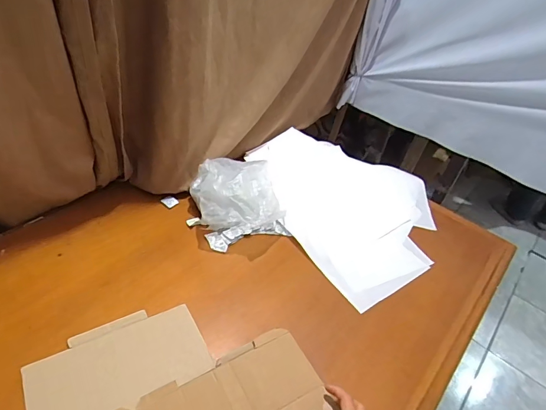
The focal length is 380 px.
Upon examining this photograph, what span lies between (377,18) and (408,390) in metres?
0.99

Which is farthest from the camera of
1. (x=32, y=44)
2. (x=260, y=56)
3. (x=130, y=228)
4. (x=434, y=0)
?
(x=434, y=0)

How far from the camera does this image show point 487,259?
85.7cm

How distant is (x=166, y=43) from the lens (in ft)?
2.08

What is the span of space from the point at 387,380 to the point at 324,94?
2.665 ft

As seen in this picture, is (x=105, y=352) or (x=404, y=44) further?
(x=404, y=44)

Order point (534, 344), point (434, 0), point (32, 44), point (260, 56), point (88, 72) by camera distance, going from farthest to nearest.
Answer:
1. point (534, 344)
2. point (434, 0)
3. point (260, 56)
4. point (88, 72)
5. point (32, 44)

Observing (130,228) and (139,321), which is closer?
(139,321)

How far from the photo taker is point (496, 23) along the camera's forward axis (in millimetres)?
1102

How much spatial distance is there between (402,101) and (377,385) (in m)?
1.07

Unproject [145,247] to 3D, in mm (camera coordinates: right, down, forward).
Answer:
(-261, 87, 745)

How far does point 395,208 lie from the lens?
0.96m

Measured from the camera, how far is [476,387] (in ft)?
5.18

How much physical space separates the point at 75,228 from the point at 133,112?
27.2 centimetres

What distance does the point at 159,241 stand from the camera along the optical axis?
76.1 cm

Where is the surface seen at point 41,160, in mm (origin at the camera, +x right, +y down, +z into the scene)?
(-424, -81, 651)

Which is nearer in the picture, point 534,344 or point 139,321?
point 139,321

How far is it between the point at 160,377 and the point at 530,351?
1.57 meters

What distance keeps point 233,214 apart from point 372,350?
1.142 feet

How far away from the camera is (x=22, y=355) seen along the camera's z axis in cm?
54.8

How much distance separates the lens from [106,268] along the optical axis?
0.69 m

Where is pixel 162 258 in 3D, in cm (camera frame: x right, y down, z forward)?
(-22.2, 10.6, 73.0)

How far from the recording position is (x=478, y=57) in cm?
119.4
